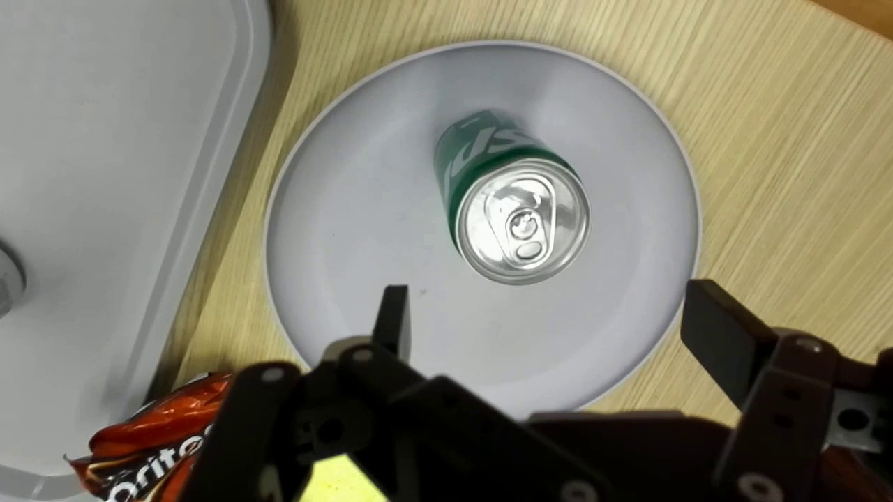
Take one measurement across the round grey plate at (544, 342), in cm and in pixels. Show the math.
Physical span ≈ 25.7 cm
Edge pixels: (283, 167), (692, 273)
Span in pixels = √((692 − 283)² + (273 − 167)²) = 423 px
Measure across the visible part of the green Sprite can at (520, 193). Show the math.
Physical span ≈ 5.2 cm
Edge pixels: (447, 212), (578, 179)
Span in pixels = √((578 − 447)² + (212 − 179)²) = 135 px
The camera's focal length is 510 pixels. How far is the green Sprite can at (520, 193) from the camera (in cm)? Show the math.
Distance = focal length × physical span ÷ span in pixels = 510 × 5.2 ÷ 135 = 19.6 cm
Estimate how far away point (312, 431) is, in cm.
10.2
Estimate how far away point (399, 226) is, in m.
0.31
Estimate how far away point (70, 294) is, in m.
0.31
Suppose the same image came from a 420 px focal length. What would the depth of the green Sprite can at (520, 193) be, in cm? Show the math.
Distance = focal length × physical span ÷ span in pixels = 420 × 5.2 ÷ 135 = 16.2 cm
